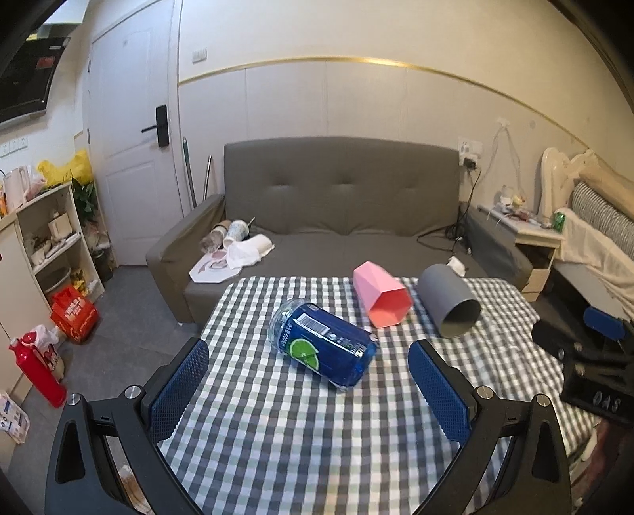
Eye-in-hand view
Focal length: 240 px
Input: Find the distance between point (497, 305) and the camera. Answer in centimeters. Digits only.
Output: 34.2
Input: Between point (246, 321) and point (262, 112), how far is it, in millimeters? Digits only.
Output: 1082
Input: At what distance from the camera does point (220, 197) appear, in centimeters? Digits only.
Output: 113.7
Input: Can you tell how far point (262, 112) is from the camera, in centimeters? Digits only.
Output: 99.7
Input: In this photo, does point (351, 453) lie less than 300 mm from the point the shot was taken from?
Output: Yes.
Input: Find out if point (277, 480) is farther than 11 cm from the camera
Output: Yes.
